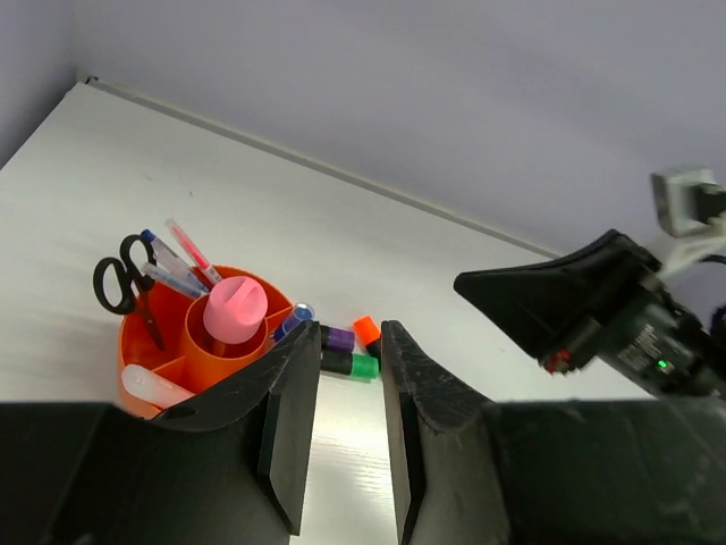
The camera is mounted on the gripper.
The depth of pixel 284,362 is 102 mm.
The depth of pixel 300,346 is 114 mm.
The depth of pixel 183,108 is 673 mm.
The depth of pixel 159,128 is 604 mm.
